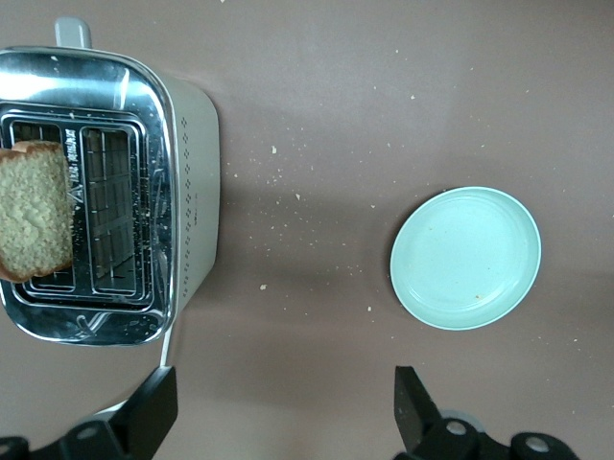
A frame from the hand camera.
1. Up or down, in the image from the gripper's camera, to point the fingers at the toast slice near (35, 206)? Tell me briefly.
Up, toward the toast slice near (35, 206).
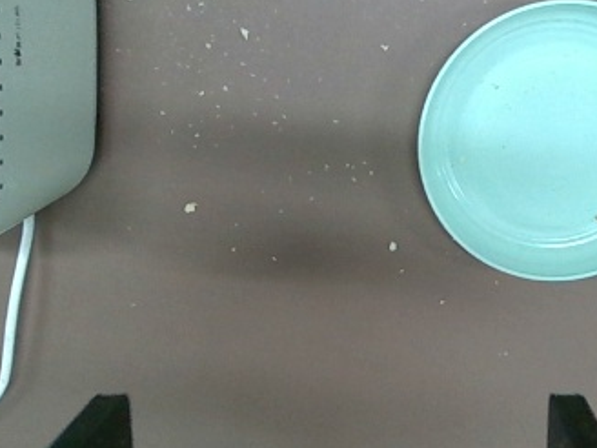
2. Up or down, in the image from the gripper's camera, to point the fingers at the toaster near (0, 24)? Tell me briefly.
Up, toward the toaster near (0, 24).
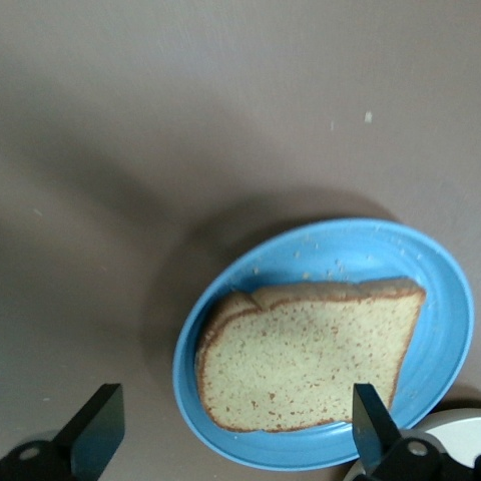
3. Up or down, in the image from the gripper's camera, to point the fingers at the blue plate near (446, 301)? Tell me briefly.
Up, toward the blue plate near (446, 301).
